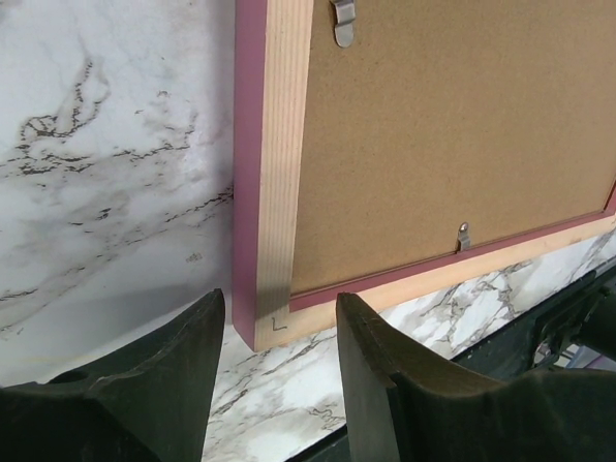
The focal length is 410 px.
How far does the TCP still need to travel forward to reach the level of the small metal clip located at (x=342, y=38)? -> Estimated 0.060 meters.
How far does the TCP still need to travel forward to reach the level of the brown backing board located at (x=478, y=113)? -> Estimated 0.091 meters.
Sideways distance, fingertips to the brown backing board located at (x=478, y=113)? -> Best guess: 0.090 meters right.
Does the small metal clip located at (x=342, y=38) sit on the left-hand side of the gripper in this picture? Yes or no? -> No.
